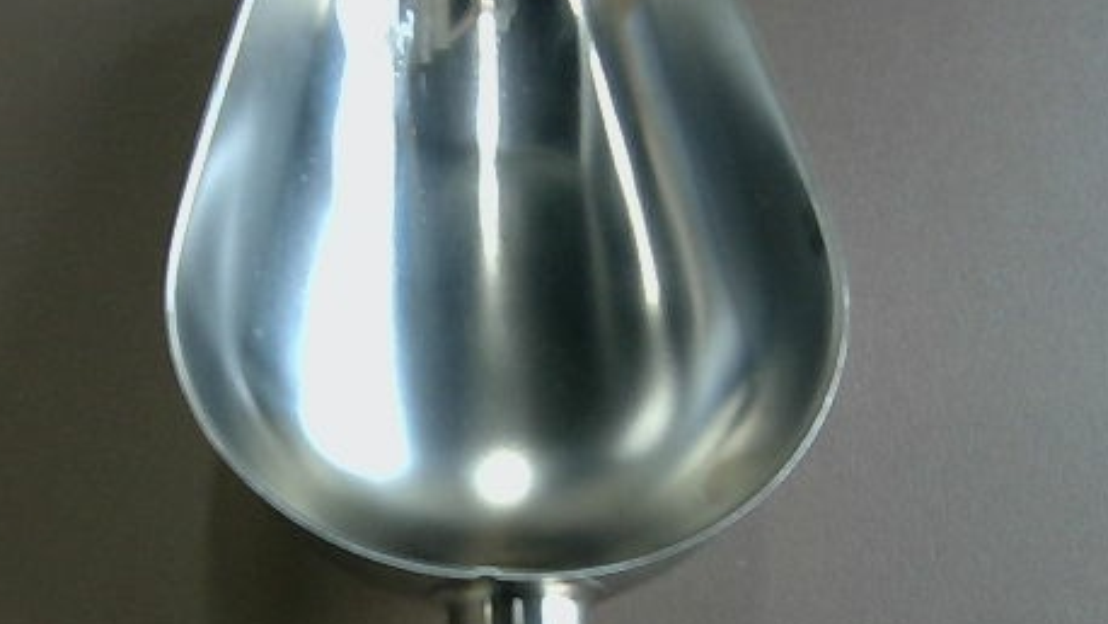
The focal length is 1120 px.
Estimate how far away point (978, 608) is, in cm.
19.2
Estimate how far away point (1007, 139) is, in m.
0.211
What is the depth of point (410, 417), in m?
0.182
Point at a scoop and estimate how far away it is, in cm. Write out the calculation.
Location: (509, 281)
Edges: (231, 464), (792, 464)
Size in pixels = 792 - 231 = 561 px
Real size ≈ 8.7 cm
Depth = focal length * real size / size in pixels = 1120 * 8.7 / 561 = 17.4 cm
